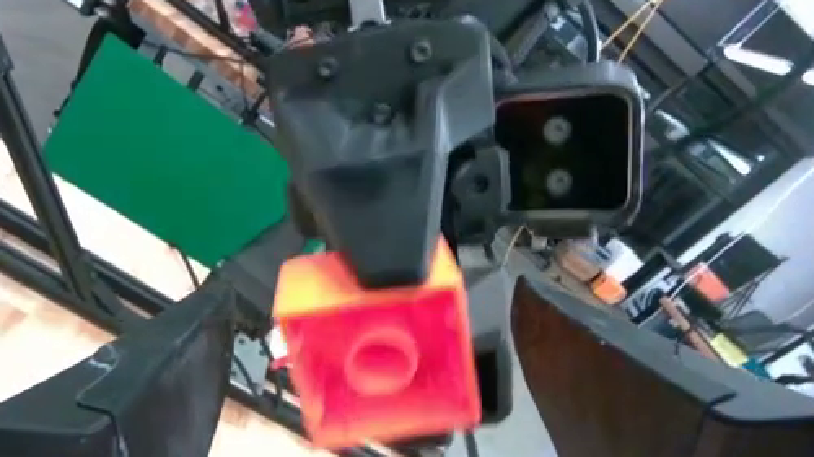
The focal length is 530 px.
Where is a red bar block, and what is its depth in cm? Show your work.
Location: (380, 342)
Opposite edges: (289, 356), (470, 332)
Apparent span = sqrt((470 - 289)**2 + (356 - 332)**2) = 183 px
Physical span ~ 3.2 cm
Distance from the camera = focal length * physical span / apparent span = 530 * 3.2 / 183 = 9.3 cm
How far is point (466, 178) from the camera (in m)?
0.172
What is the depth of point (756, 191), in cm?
429.3
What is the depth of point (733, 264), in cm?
362.0
